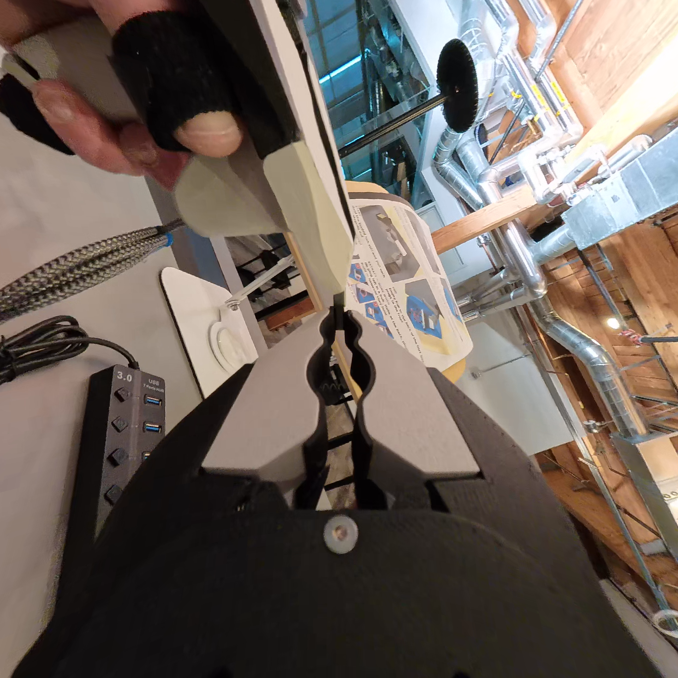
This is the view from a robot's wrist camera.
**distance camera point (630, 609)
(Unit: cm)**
I'd estimate 484.9 centimetres.

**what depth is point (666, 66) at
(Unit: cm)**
Close to 146.8 centimetres.

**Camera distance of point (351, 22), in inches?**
Maybe 187.8 inches.

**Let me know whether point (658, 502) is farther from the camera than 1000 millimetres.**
Yes.

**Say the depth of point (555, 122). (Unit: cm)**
222.3 centimetres, roughly.

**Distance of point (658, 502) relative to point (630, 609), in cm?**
Roughly 443.5 centimetres in a straight line.

